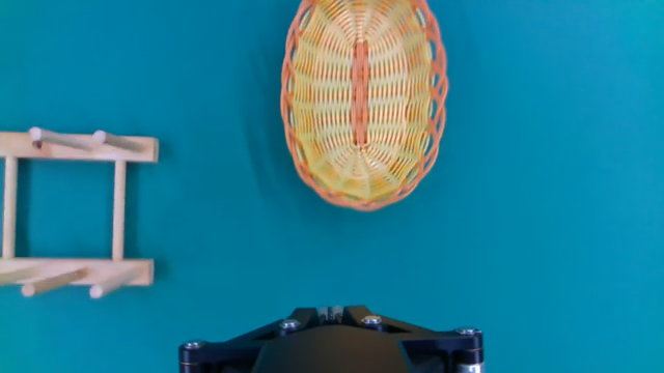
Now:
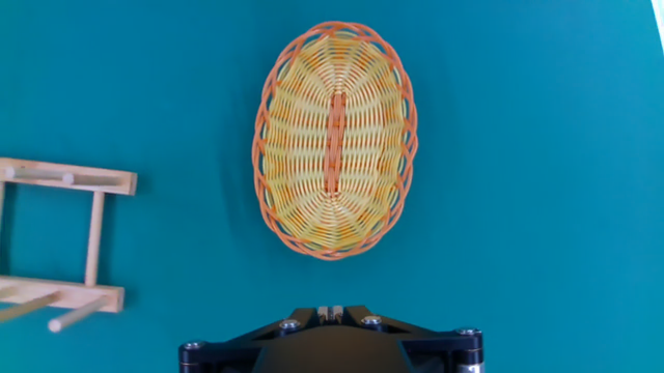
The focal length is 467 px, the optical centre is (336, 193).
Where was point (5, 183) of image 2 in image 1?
[17, 159]
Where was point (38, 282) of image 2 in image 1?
[61, 260]
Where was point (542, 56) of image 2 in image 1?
out of view
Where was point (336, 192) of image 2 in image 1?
[366, 143]
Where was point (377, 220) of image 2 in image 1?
[410, 167]
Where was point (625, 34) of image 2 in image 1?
out of view
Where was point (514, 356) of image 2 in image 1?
[555, 297]
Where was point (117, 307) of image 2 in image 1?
[149, 279]
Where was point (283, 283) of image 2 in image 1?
[318, 242]
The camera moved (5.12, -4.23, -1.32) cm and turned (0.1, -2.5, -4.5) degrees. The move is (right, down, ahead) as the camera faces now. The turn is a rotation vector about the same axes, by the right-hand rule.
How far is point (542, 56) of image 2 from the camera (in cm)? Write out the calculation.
Same point in image 1: out of view, so can't triangulate
Depth ≈ 48.0 cm
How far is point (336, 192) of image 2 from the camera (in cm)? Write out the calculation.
Same point in image 1: (366, 143)
Lens distortion: small
Corrected for the turn = (366, 143) rotated by (-0.1, 2.5, 4.5) degrees = (390, 147)
Shift in x = 390 - 336 = 54 px
Pixels from centre = 390 - 336 = 54 px
Depth = (focal length * move right - pixels from centre * move ahead) / shift = (467 * 5.12 - 54 * (-1.32)) / 54 = (2391.04 - (-71.28)) / 54 = 2462.32 / 54 = 45.6 cm
